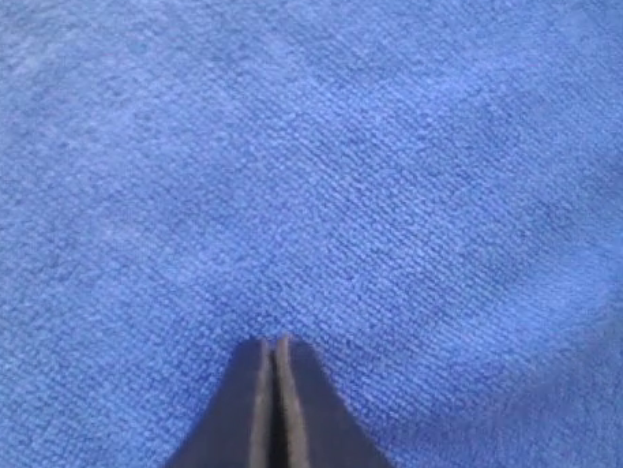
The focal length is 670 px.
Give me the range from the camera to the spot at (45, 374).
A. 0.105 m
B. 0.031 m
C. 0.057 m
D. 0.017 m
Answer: A
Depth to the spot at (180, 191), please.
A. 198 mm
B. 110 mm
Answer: B
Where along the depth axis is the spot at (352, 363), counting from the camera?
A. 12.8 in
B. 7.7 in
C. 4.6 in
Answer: C
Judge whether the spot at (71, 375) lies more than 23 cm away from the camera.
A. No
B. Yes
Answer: A
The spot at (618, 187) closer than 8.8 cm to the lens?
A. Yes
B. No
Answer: B
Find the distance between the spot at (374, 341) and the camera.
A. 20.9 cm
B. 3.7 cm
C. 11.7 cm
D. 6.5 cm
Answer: C
